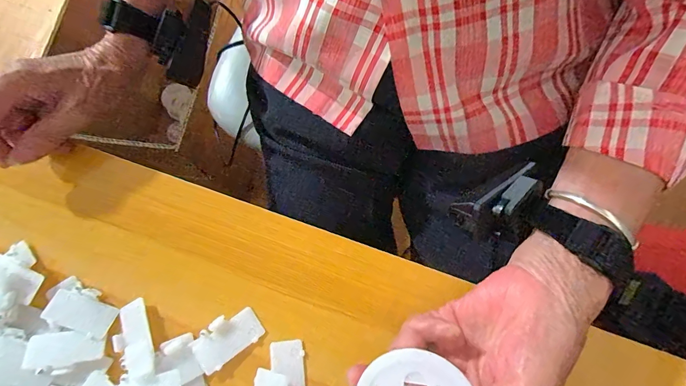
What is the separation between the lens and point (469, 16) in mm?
242

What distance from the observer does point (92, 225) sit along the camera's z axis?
0.298 meters

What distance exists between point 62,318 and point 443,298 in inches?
10.76

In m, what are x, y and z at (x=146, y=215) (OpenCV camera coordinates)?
(-0.159, 0.018, 0.297)

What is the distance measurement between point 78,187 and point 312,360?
234mm

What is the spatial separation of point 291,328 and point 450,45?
0.229m

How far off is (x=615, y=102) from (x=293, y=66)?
0.242 m

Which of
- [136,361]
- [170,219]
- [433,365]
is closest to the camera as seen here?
[433,365]

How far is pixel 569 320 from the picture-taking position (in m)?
0.203

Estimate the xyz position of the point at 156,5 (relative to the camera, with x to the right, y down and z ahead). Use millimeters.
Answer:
(-154, -155, 304)

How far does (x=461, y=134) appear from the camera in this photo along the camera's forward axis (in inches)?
11.75

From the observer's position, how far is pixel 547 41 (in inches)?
10.34

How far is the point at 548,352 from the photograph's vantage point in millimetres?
193

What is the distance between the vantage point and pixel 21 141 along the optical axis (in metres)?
0.278

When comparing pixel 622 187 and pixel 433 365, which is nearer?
pixel 433 365

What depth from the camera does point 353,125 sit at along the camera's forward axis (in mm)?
317

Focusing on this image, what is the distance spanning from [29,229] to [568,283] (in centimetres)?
39.3

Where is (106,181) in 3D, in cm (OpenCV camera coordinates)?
(-19.3, -1.0, 30.2)

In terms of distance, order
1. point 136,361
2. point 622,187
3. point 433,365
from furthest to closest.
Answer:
point 136,361 → point 622,187 → point 433,365

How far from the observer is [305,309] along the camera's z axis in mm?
270

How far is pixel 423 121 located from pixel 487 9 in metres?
0.089

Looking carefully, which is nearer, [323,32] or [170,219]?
[323,32]
